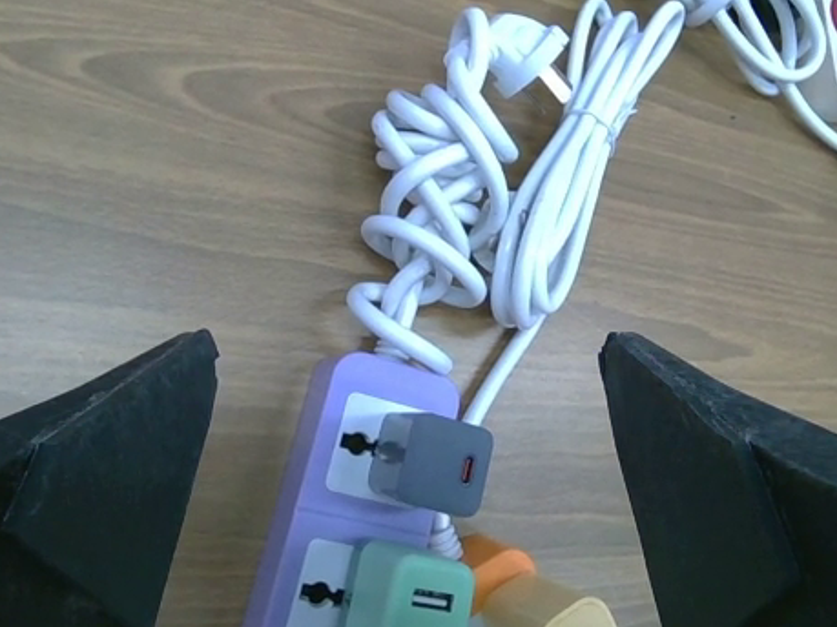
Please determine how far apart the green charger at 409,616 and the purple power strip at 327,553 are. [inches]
roughly 1.7 in

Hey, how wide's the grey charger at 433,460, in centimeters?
roughly 3.8 cm

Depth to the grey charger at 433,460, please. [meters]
roughly 0.221 m

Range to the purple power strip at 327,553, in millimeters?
roughly 231 mm

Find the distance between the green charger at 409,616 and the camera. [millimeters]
roughly 197 mm

